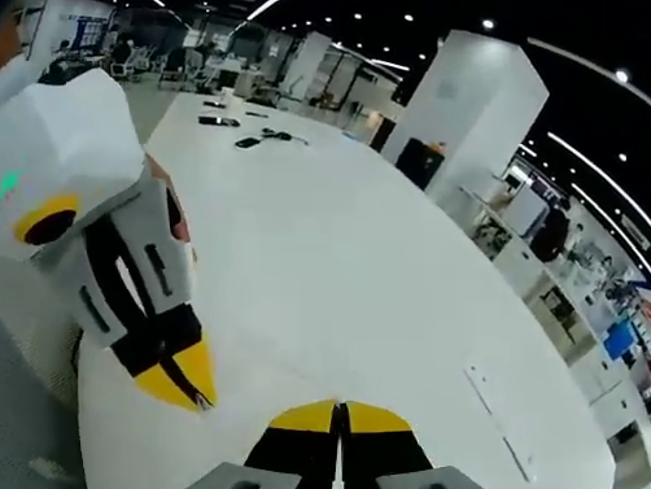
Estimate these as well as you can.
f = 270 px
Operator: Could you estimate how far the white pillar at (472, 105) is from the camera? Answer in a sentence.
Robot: The white pillar at (472, 105) sits 209.9 centimeters from the camera.
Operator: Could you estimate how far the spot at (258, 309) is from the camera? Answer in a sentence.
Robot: The spot at (258, 309) sits 35.6 centimeters from the camera.
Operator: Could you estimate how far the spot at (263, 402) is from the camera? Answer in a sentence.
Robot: The spot at (263, 402) sits 25.4 centimeters from the camera.
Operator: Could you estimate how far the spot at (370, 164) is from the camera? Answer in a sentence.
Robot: The spot at (370, 164) sits 128.3 centimeters from the camera.
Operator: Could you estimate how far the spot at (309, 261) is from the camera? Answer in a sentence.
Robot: The spot at (309, 261) sits 48.7 centimeters from the camera.
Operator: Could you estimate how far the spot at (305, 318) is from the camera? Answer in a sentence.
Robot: The spot at (305, 318) sits 37.8 centimeters from the camera.
